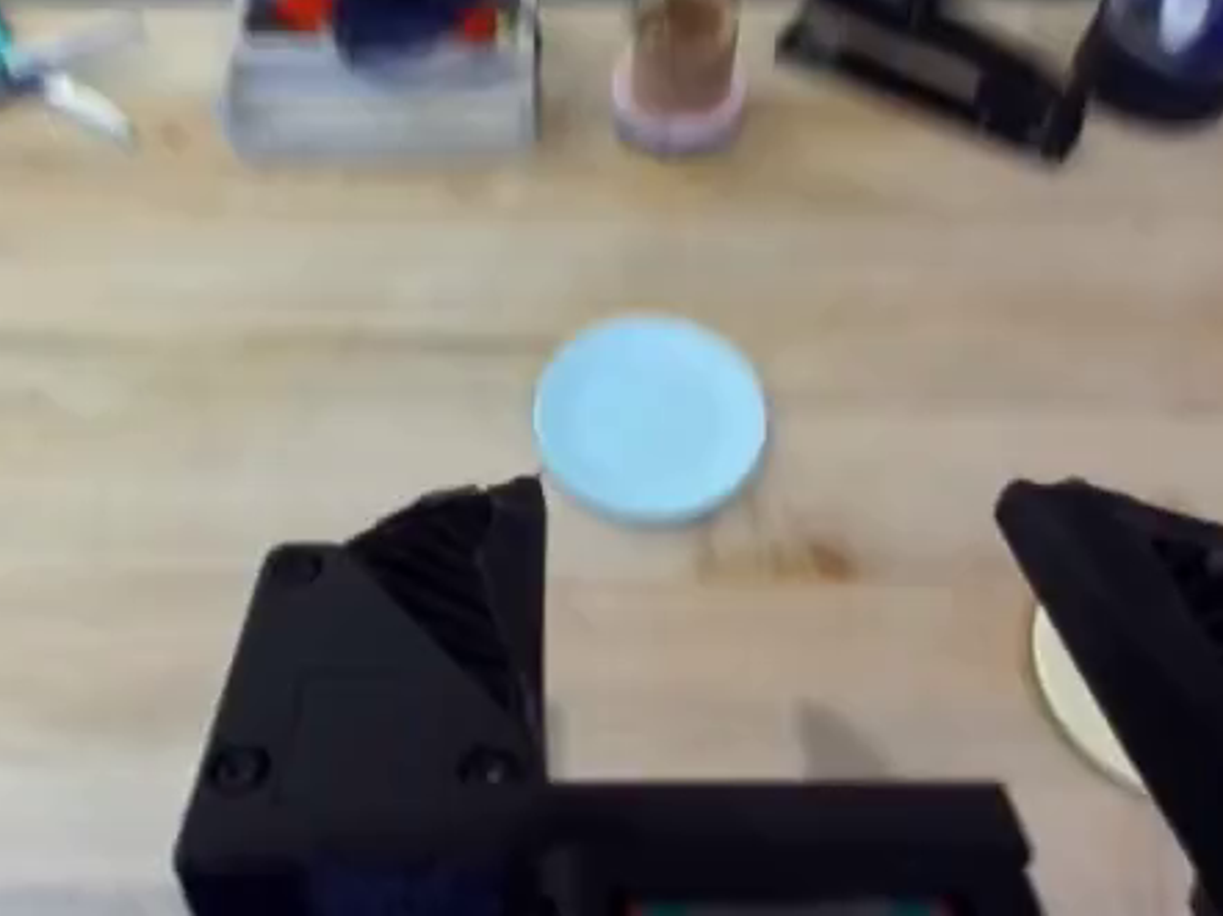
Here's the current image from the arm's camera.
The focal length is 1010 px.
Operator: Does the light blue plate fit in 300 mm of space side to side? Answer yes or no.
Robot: Yes
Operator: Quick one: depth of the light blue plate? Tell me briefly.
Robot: Somewhere near 504 mm.
